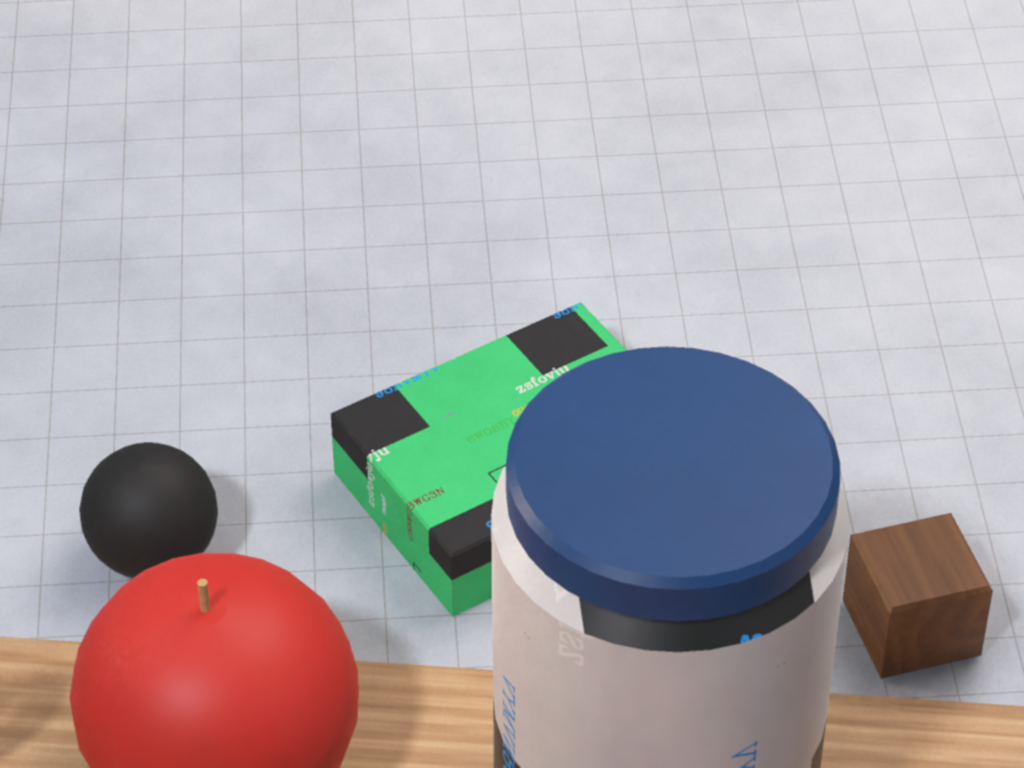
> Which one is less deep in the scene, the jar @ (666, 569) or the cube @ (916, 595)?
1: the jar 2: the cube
1: the jar
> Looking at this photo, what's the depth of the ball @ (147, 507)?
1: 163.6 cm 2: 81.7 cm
2: 81.7 cm
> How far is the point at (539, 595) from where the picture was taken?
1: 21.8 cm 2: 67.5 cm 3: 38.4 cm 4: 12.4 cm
2: 67.5 cm
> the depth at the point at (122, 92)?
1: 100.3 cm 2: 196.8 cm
1: 100.3 cm
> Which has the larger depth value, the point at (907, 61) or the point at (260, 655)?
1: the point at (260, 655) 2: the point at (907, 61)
2: the point at (907, 61)
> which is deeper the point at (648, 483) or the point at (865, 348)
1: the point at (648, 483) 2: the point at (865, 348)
2: the point at (865, 348)
